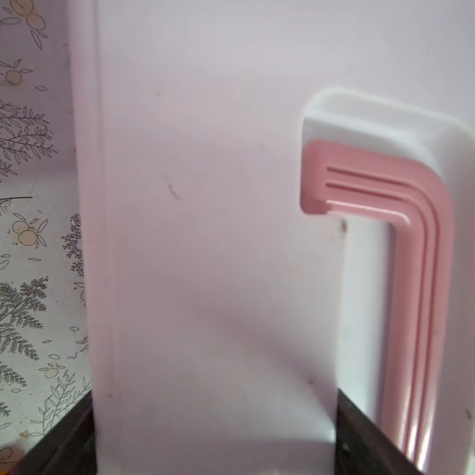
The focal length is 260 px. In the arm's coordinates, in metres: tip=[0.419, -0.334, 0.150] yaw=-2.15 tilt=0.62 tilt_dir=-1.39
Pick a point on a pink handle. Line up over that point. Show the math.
Pink handle: at (353, 180)
Where the gripper would land: (214, 401)
Gap right in the picture ≈ 0.030 m
Gap up in the picture ≈ 0.070 m
Picture right, in the arm's axes = (cos(yaw), sin(yaw)) = (cos(-2.15), sin(-2.15)) = (-0.547, -0.837)
Picture up, in the arm's axes = (-sin(yaw), cos(yaw)) = (0.837, -0.547)
Move = gap right * picture right + gap up * picture up = 0.030 * (-0.547, -0.837) + 0.070 * (0.837, -0.547) = (0.042, -0.063) m
Goal = tip + move = (0.419, -0.334) + (0.042, -0.063) = (0.461, -0.397) m
Length of the move = sqrt(0.042^2 + (-0.063)^2) = 0.076 m
Lined up to begin with (within 0.02 m)? 0.076 >= 0.02, so no
